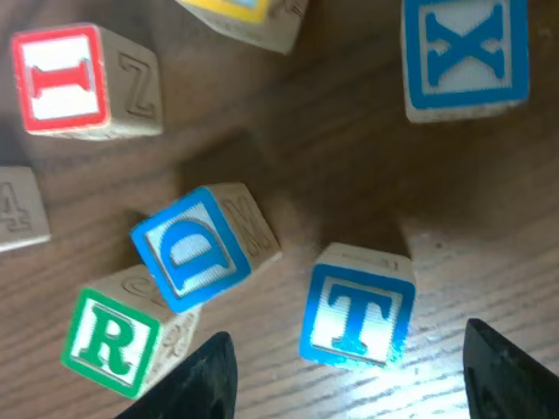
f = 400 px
Query: With x increasing rightward, is the step dx from the image centre to the block at (87, 72) positive?
A. no
B. yes
Result: A
Query: Scanning the photo from top to bottom, which of the blue-lettered cube at (362, 281) or the block at (87, 72) would you reach first?
A. the block
B. the blue-lettered cube
Result: A
Query: Fill the blank with left or right so the sentence is incorrect for the camera view: 'The gripper is not to the ___ of the block at (87, 72).'
A. left
B. right
Result: B
